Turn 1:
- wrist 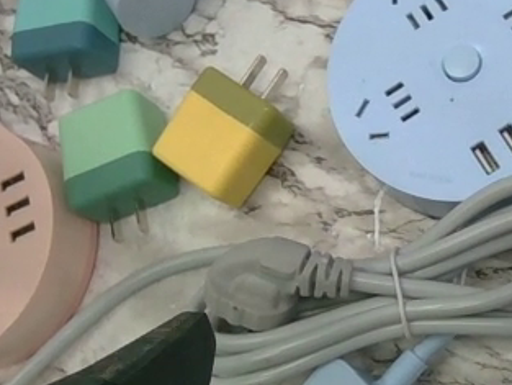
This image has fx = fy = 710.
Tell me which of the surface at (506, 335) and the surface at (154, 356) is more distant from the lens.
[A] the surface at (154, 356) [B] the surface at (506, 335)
[B] the surface at (506, 335)
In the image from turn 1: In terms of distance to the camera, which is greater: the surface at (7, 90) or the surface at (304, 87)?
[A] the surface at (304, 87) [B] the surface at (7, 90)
[B] the surface at (7, 90)
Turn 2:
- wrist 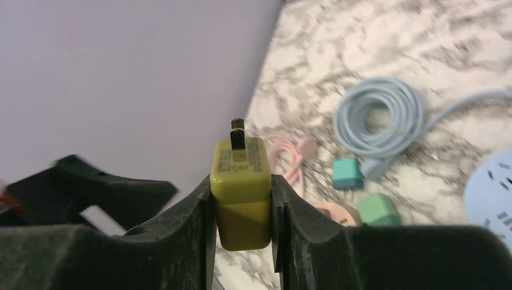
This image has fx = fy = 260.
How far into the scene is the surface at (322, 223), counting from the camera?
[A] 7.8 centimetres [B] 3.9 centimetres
[A] 7.8 centimetres
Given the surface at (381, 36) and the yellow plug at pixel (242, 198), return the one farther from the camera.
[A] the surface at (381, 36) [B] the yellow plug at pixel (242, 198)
[A] the surface at (381, 36)
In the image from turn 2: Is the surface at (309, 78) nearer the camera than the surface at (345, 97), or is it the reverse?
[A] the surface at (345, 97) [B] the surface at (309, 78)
[A] the surface at (345, 97)
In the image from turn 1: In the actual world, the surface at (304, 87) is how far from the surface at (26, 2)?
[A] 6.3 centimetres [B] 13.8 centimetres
[B] 13.8 centimetres
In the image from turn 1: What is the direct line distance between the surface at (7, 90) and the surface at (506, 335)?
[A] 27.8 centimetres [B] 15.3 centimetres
[A] 27.8 centimetres
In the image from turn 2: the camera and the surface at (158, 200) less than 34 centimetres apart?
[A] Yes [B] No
[A] Yes
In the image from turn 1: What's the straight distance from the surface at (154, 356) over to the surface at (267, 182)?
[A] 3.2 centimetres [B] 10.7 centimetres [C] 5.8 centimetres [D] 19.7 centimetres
[D] 19.7 centimetres
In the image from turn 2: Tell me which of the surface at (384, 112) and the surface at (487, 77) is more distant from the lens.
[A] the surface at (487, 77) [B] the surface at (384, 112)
[B] the surface at (384, 112)
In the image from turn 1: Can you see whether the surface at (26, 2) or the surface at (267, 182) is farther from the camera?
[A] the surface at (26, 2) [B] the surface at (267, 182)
[A] the surface at (26, 2)
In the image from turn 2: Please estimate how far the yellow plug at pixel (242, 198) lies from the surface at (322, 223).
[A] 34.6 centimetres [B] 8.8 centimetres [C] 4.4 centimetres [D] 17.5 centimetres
[C] 4.4 centimetres
